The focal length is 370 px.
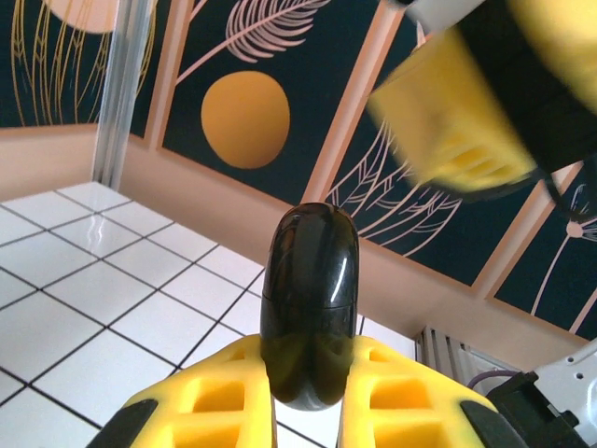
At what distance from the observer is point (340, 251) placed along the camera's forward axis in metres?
0.076

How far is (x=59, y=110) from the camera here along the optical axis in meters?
0.626

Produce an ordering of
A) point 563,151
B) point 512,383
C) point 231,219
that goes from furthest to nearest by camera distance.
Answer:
point 231,219, point 512,383, point 563,151

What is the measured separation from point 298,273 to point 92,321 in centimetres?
45.1

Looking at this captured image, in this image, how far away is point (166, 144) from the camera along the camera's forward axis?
2.438 ft

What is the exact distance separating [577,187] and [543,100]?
576 mm

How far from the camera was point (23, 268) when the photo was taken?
47.1cm

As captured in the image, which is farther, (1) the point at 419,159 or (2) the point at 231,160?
(2) the point at 231,160

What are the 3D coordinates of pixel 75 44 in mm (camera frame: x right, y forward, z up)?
(-363, 599, 298)

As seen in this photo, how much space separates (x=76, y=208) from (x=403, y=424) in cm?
70.6

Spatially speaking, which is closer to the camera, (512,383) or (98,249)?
(512,383)

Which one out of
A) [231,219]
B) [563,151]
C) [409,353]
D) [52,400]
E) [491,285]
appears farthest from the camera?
[231,219]

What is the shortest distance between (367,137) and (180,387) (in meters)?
0.622

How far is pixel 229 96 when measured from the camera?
2.239ft

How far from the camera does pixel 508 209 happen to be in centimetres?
61.4

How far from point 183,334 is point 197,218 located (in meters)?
0.344

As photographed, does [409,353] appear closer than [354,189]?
Yes

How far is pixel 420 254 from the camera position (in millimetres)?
677

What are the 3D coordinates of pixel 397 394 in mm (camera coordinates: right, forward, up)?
(19, 69, -32)

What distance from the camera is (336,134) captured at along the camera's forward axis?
2.148ft

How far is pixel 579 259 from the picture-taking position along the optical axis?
60.7 cm

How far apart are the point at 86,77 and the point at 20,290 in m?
0.403

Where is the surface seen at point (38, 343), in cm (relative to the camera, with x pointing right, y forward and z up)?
(-27.3, 38.6, -12.5)
